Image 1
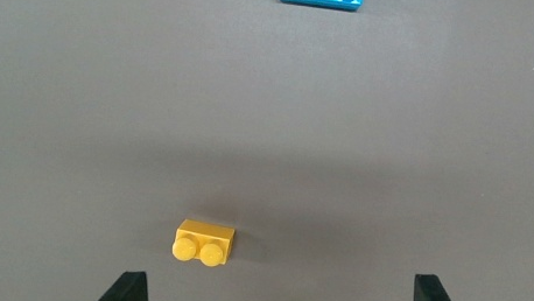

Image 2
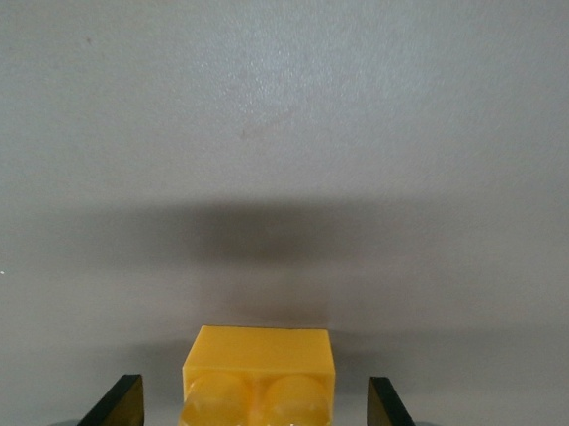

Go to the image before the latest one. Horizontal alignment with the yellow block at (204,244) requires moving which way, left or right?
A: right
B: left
B

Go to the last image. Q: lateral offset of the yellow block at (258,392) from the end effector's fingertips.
0.001 m to the right

